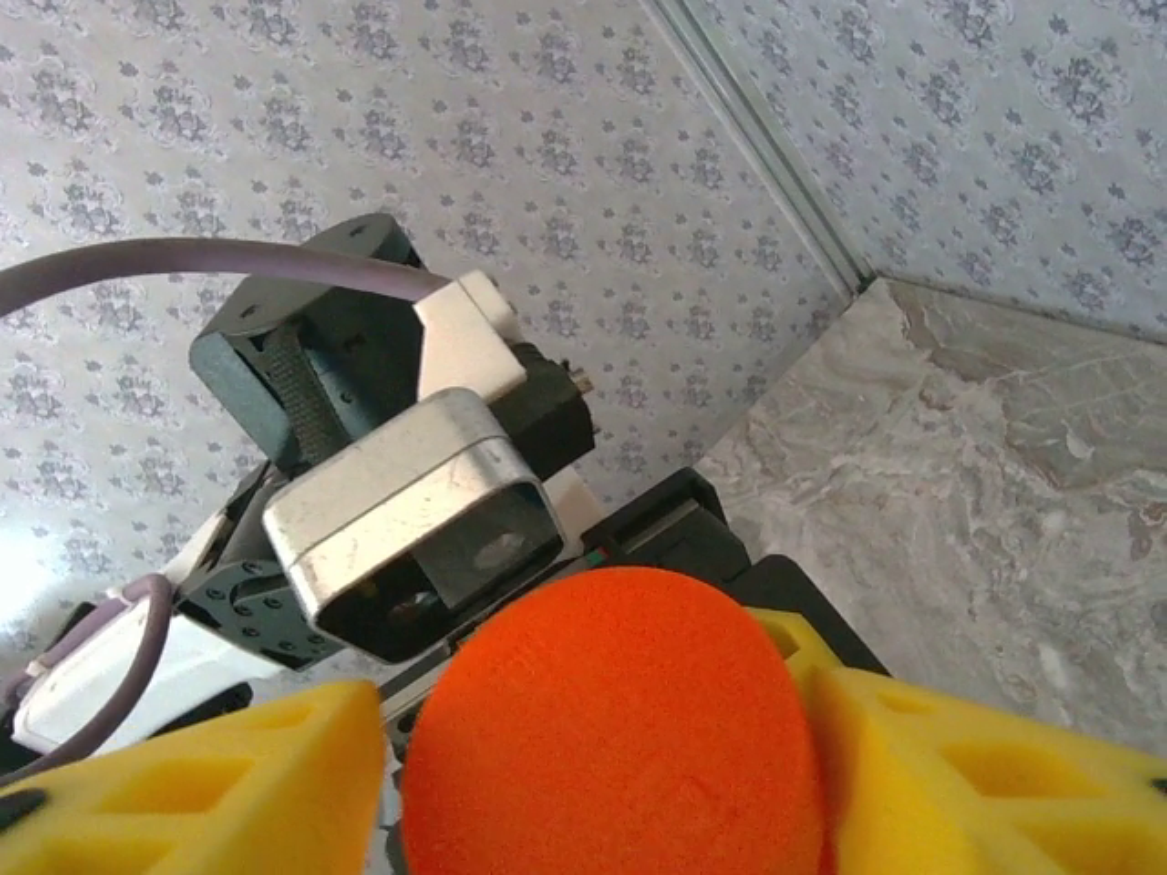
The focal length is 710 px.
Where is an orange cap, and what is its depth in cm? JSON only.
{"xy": [613, 730], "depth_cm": 8.2}
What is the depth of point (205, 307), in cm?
68.1
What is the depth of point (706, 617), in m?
0.09
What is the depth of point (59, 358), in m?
0.66
